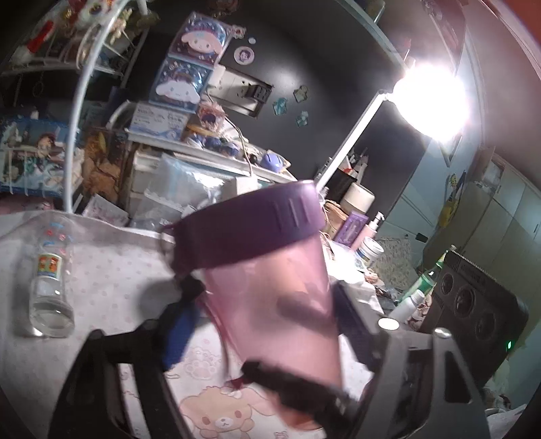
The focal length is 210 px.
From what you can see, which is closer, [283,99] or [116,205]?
[116,205]

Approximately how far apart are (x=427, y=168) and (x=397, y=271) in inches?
26.15

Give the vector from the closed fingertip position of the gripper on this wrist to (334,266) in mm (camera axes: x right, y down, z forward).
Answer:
(145, 51, 306)

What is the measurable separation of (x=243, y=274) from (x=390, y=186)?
0.660 metres

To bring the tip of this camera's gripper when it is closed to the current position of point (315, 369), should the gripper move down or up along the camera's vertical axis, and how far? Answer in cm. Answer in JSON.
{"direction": "down", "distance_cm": 3.7}

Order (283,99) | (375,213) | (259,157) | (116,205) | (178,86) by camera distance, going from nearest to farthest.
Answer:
1. (178,86)
2. (116,205)
3. (259,157)
4. (283,99)
5. (375,213)

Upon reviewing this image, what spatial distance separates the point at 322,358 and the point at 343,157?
463 mm

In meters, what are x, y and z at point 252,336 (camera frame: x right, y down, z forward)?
(-0.008, 0.052, 0.089)

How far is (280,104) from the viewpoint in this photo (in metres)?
0.484

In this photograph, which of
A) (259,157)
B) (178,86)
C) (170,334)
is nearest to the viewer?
(170,334)

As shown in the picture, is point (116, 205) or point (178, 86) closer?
point (178, 86)

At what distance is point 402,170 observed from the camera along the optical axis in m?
0.549

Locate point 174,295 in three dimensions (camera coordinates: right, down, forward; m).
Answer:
(-0.129, 0.093, 0.252)

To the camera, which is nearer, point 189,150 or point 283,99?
point 189,150

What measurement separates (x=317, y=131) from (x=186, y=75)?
43.5cm

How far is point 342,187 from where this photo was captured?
0.648m

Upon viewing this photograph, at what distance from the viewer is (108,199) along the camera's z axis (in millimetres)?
286

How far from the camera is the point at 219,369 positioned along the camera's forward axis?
19.3 centimetres

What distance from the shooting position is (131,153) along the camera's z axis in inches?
10.59

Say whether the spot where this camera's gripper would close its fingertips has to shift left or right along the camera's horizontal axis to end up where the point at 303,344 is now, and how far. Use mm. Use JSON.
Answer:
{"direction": "right", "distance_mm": 18}

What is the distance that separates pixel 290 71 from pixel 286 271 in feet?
1.814

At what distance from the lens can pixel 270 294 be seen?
0.088 meters

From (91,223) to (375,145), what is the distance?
0.805 m

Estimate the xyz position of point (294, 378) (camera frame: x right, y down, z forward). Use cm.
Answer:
(1.2, 7.2, 8.0)

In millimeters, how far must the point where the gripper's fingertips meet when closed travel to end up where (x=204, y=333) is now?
160

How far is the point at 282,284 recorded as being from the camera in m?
0.088

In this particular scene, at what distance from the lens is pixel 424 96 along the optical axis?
0.837 ft
